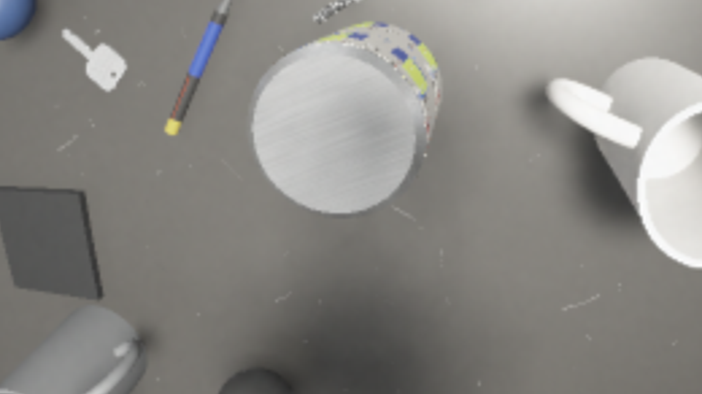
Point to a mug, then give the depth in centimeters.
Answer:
(697, 168), 29.9 centimeters

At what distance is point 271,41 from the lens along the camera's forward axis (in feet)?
1.125

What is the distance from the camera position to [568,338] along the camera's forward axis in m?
0.371

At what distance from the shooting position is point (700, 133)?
304 millimetres

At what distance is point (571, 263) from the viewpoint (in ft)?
1.157

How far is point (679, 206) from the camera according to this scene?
10.95 inches

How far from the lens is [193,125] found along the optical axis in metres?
0.372

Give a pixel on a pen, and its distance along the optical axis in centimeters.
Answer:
[198,63], 34.7 centimeters

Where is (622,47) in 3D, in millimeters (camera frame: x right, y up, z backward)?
(146, 86, -303)

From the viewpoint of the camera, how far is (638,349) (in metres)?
0.362

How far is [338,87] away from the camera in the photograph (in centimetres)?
23.2

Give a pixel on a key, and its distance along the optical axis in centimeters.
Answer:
(101, 60), 36.4 centimeters

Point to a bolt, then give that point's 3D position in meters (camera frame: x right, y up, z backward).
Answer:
[341, 4], at (-0.004, 0.106, -0.321)

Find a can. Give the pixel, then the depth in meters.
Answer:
(346,120), 0.236 meters
